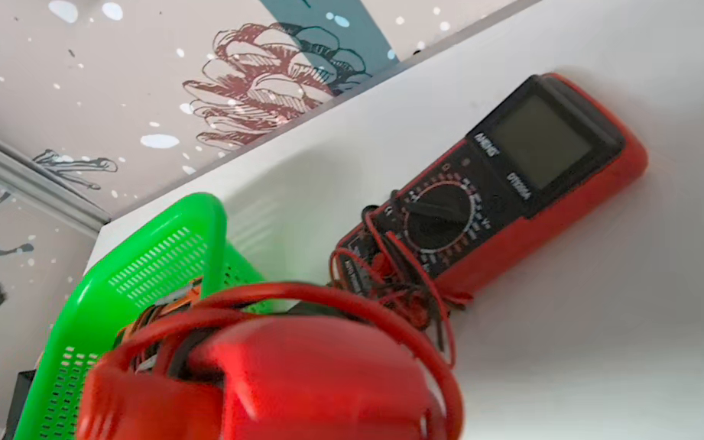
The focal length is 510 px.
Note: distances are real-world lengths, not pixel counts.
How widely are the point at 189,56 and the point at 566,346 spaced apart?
0.488 meters

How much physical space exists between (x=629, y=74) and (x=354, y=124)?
233mm

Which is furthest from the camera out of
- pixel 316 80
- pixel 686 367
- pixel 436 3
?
pixel 316 80

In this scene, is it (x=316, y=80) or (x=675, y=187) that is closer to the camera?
(x=675, y=187)

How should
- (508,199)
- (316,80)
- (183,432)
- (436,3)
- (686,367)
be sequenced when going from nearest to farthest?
(183,432) → (686,367) → (508,199) → (436,3) → (316,80)

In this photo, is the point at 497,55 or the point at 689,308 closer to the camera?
the point at 689,308

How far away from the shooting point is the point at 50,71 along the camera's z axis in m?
0.628

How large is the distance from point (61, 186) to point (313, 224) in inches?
23.37

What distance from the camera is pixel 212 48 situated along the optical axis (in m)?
0.570

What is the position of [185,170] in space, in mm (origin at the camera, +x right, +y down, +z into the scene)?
(-254, -70, 749)

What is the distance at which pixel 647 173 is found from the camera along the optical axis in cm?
30.5

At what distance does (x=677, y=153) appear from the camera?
0.300 meters

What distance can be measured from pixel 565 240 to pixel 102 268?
0.423 metres

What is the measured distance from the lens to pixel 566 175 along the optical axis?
29.7 centimetres

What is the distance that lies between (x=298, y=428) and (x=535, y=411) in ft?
0.784

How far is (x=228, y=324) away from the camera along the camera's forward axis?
10.0 cm

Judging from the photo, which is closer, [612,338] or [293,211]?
[612,338]

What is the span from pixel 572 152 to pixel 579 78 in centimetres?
8.6

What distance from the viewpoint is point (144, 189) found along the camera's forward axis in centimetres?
80.7

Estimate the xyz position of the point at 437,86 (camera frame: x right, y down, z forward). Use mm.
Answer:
(70, -106, 450)

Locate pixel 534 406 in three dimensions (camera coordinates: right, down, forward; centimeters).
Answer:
(9.3, 9.0, 28.5)

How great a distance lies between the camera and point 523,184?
0.310 metres

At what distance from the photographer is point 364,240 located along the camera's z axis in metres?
0.351
